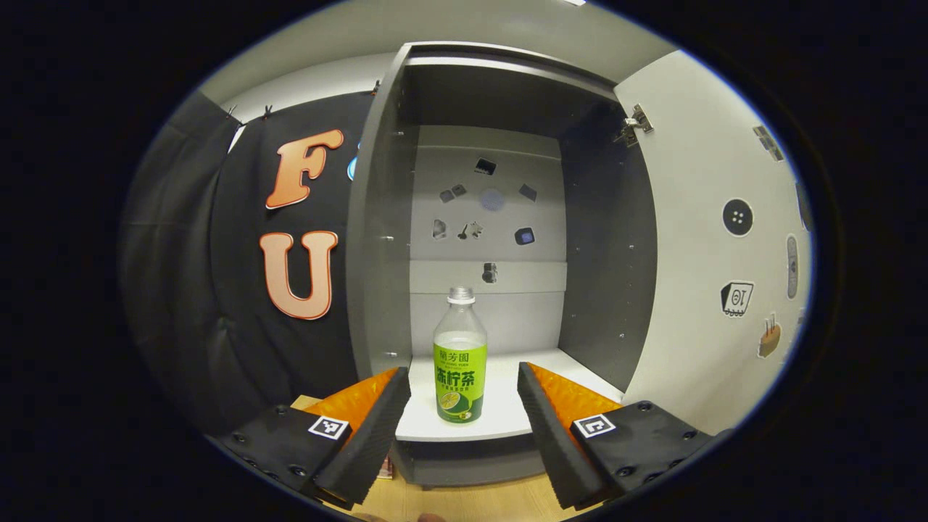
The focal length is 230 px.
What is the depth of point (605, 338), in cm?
34.8
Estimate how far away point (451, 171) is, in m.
0.484
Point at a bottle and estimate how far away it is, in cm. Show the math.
Pixel: (459, 339)
Endpoints: (433, 355), (486, 355)
Size in pixels = 486 - 433 = 53 px
Physical size ≈ 5.6 cm
Distance from the camera = focal length · physical size / size in pixels = 230 · 5.6 / 53 = 24.3 cm
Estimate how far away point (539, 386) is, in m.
0.111
